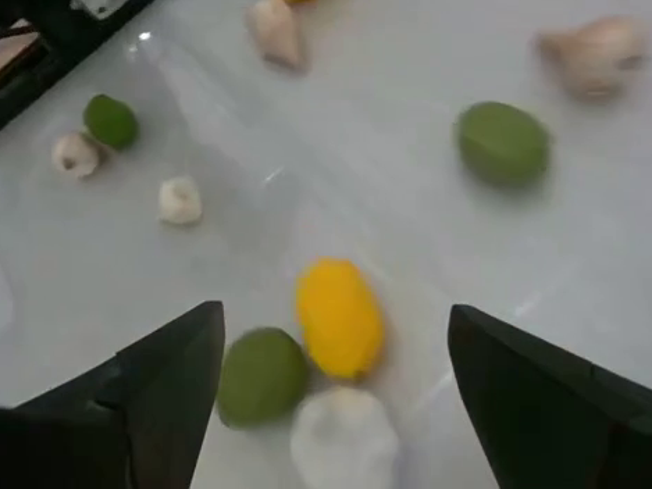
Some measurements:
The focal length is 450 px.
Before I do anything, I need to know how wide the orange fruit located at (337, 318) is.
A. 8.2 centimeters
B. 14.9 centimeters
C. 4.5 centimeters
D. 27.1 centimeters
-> C
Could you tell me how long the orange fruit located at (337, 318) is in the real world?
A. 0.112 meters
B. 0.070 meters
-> B
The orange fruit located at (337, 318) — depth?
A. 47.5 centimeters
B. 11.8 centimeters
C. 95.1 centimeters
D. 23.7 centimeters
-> D
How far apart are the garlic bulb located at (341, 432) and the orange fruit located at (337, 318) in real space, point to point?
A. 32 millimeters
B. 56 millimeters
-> B
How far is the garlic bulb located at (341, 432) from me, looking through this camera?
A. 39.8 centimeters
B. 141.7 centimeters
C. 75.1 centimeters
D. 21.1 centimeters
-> D
